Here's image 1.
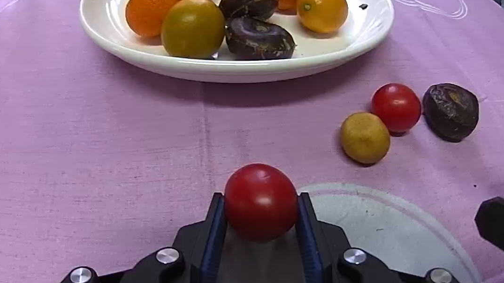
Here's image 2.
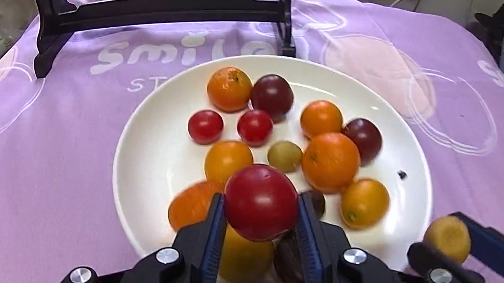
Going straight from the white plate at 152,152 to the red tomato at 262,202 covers fifteen centimetres.
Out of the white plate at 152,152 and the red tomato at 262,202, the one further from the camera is the white plate.
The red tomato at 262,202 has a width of three centimetres.
